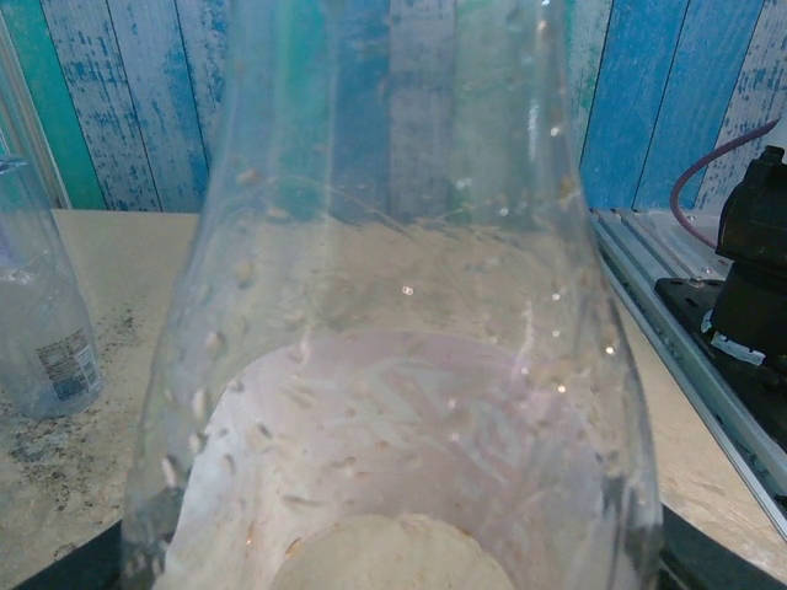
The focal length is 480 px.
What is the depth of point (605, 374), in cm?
34.8
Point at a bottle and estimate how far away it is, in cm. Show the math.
Position in the image: (51, 375)
Opposite edges: (9, 156), (57, 416)
Size in pixels = sqrt((57 - 9)^2 + (416 - 156)^2) = 264 px
Actual size: about 15.9 cm
Distance = focal length * actual size / size in pixels = 480 * 15.9 / 264 = 28.9 cm
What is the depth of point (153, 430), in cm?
28.6
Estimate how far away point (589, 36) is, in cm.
53.1
